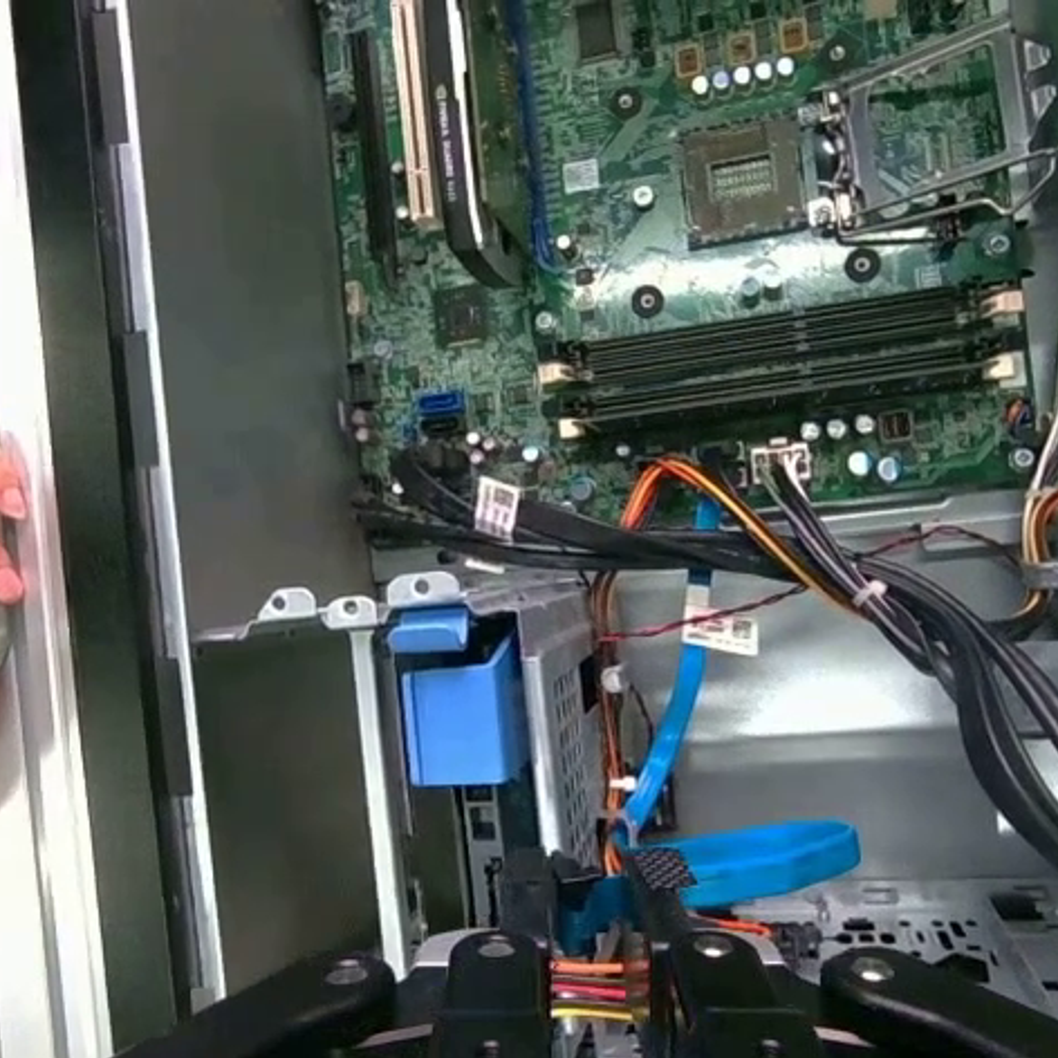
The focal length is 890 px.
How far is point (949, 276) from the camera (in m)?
0.30
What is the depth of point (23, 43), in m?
0.20
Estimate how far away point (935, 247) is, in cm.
30.0
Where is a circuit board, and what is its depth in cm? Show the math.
Position in the image: (653, 151)
Endpoints: (344, 258), (1023, 258)
Size in the image = 1023 - 344 = 679 px
Physical size ≈ 24.7 cm
Depth = focal length * physical size / size in the image = 890 * 24.7 / 679 = 32.4 cm
